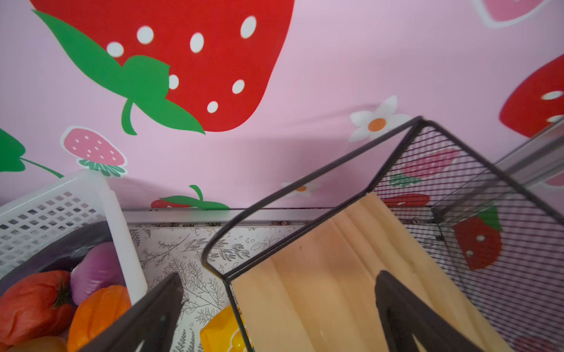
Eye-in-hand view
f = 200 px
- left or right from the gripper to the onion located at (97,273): left
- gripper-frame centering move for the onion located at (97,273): 22.4 centimeters left; 12.9 centimeters down
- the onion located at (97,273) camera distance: 24.6 centimeters
